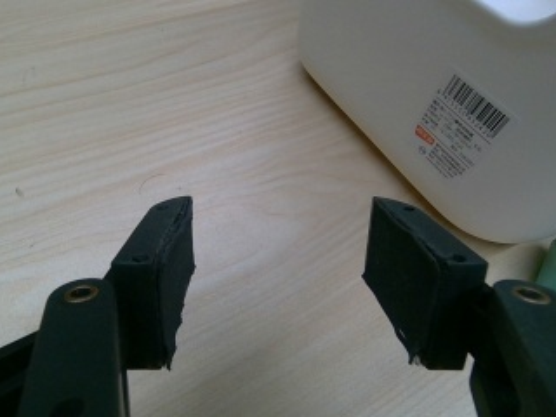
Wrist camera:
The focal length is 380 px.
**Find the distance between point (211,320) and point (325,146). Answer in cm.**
approx. 10.6 cm

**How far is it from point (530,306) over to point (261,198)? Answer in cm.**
approx. 12.0 cm

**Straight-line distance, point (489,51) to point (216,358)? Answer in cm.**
approx. 13.5 cm

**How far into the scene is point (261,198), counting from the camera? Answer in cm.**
approx. 17.4 cm

